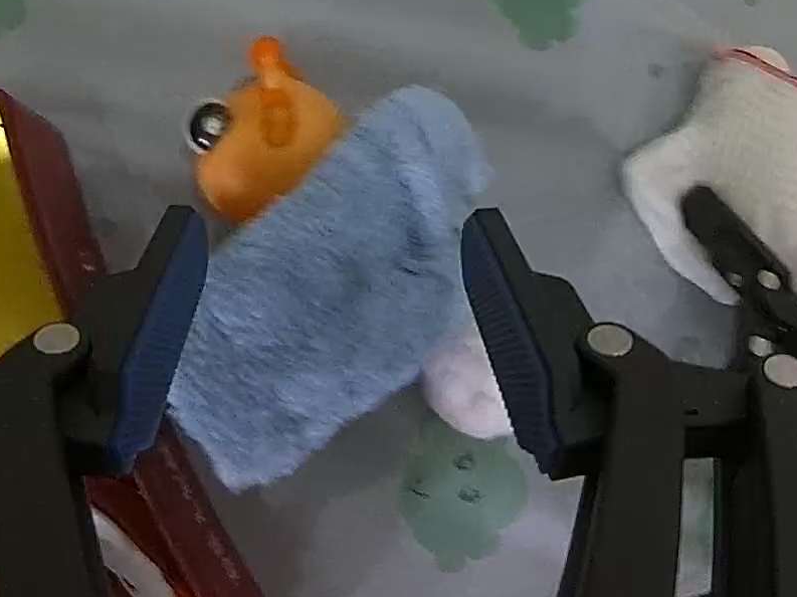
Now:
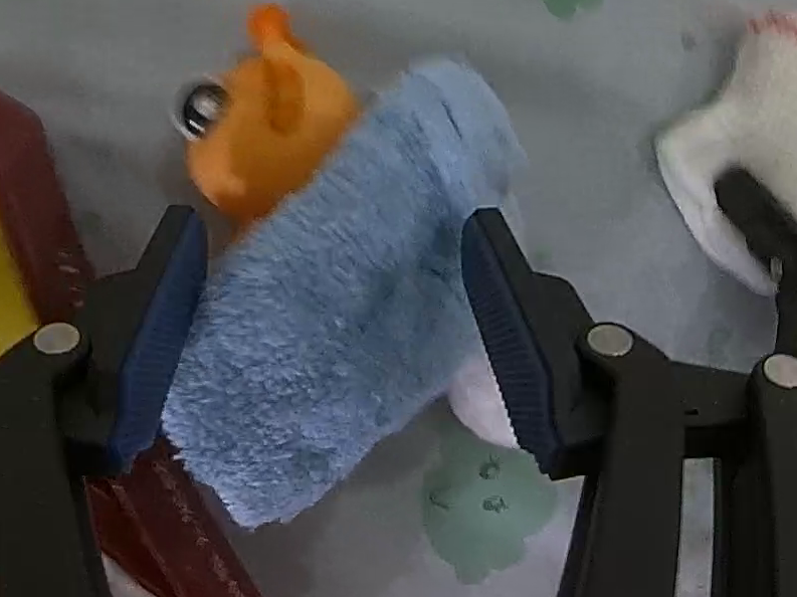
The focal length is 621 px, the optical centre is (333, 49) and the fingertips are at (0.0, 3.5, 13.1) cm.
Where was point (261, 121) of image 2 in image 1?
[258, 136]
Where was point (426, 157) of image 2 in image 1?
[400, 169]
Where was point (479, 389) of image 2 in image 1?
[455, 383]
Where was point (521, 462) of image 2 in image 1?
[494, 456]
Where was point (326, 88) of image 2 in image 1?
[315, 110]
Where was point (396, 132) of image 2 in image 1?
[374, 147]
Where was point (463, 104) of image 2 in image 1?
[435, 125]
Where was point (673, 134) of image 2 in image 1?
[640, 156]
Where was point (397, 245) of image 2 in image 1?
[369, 242]
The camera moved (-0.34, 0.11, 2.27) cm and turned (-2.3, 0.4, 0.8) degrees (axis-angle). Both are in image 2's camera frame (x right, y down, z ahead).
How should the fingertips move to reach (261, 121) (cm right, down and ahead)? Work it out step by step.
In image 1: (258, 136)
Lens distortion: small
Corrected for the turn = (258, 136) rotated by (2.3, -0.4, -0.8) degrees = (255, 112)
Disparity in y = 112 - 121 = -9 px, too small to triangulate
Depth ≈ 14.3 cm
Right of the camera = (x - centre x) × depth / focal length = (261 - 333) × 14.3 / 621 = -1.7 cm
Down from the camera = (y - centre y) × depth / focal length = (121 - 49) × 14.3 / 621 = 1.7 cm
Offset = (right, down, depth) - fingertips = (-1.7, 1.7, 14.3) - (0.0, 3.5, 13.1) = (-1.7, -1.8, 1.2) cm
Between the fingers? no
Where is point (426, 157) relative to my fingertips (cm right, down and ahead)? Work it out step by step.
In image 1: (400, 169)
Lens distortion: small
Corrected for the turn = (400, 169) rotated by (2.3, -0.4, -0.8) degrees = (397, 142)
Disparity in x = 397 - 426 = -29 px
Pixels from centre = 397 - 333 = 64 px
Depth = (focal length × move right - pixels from centre × move ahead) / disparity = (621 × (-0.34) - 64 × 2.27) / (-29) = (-211.14 - 145.28) / (-29) = -356.42 / (-29) = 12.3 cm
Right of the camera = (x - centre x) × depth / focal length = (426 - 333) × 12.3 / 621 = 1.8 cm
Down from the camera = (y - centre y) × depth / focal length = (157 - 49) × 12.3 / 621 = 2.1 cm
Offset = (right, down, depth) - fingertips = (1.8, 2.1, 12.3) - (0.0, 3.5, 13.1) = (1.8, -1.4, -0.8) cm
Between the fingers? maybe
